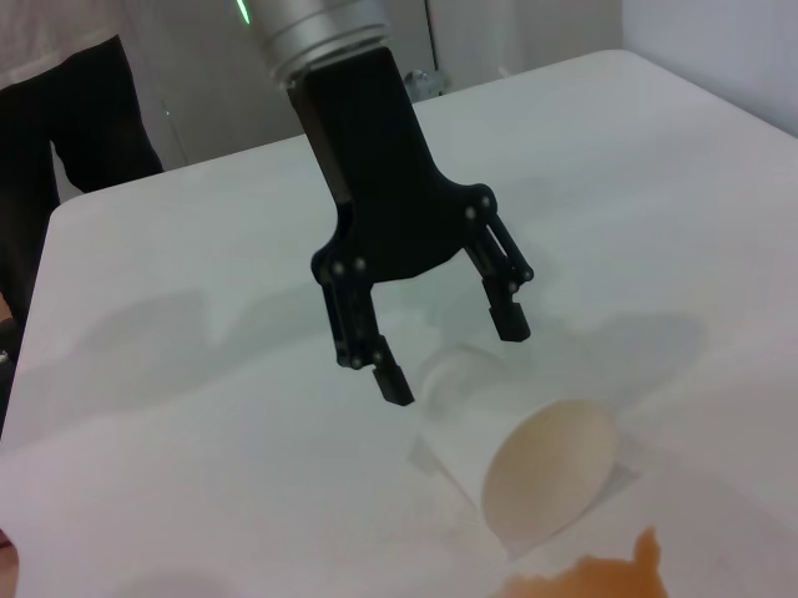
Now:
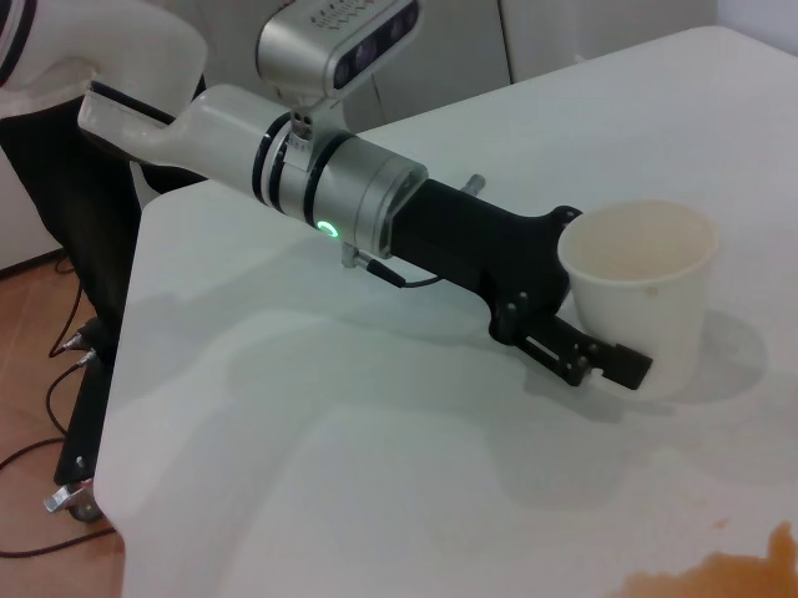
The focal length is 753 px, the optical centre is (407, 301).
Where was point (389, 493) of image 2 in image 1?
[286, 503]
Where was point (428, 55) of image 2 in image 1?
hidden
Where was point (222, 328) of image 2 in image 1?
[128, 336]
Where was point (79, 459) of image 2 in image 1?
out of view
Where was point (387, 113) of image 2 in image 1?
hidden
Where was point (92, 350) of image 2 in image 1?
[4, 353]
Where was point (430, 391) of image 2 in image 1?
[333, 402]
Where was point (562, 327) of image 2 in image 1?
moved
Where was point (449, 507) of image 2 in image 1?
[343, 516]
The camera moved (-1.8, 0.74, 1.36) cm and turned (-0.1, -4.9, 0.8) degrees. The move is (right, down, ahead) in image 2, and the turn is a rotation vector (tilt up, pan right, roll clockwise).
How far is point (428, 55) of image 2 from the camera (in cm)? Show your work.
Same point in image 1: hidden, so can't triangulate
Depth by eye ≈ 179.6 cm
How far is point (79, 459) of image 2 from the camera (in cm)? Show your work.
Same point in image 1: out of view, so can't triangulate
Depth by eye ≈ 143.7 cm
